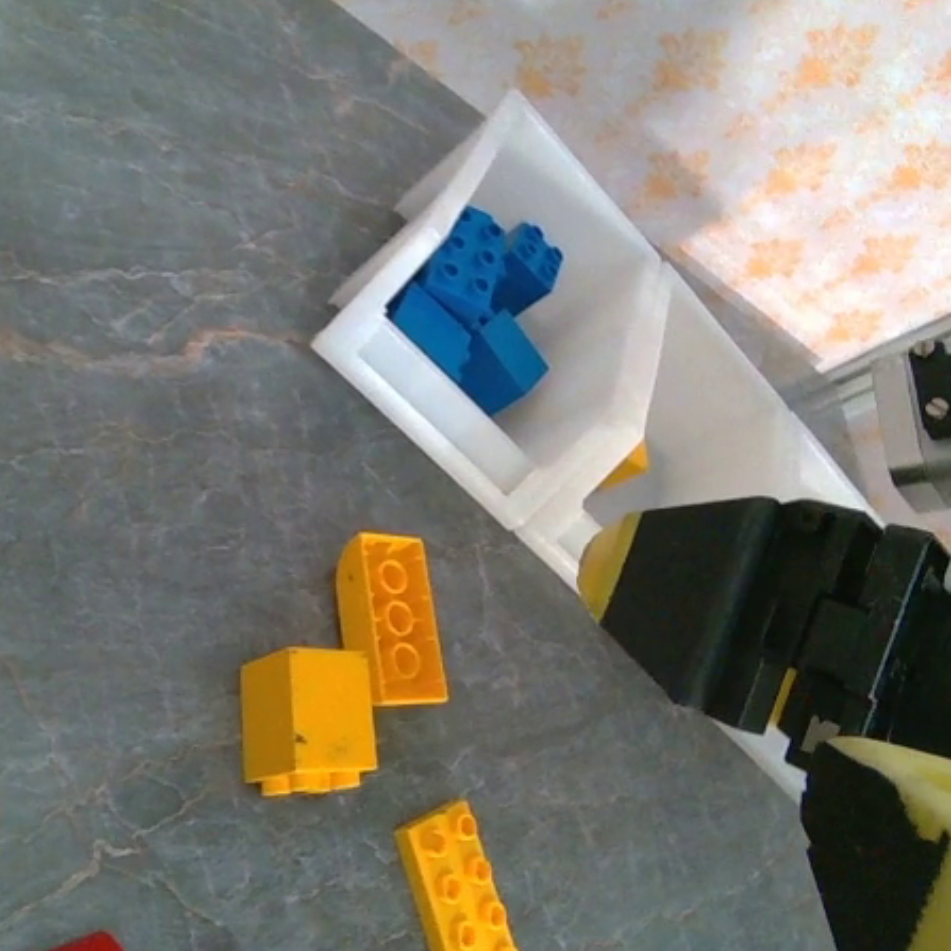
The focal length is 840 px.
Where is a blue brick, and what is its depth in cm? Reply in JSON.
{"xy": [505, 366], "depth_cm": 39.6}
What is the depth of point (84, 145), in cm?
32.9
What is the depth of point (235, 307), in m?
0.349
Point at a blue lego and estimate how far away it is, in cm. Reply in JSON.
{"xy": [532, 262], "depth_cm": 43.6}
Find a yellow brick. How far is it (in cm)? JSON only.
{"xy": [447, 869], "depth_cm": 30.0}
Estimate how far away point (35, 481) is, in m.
0.266
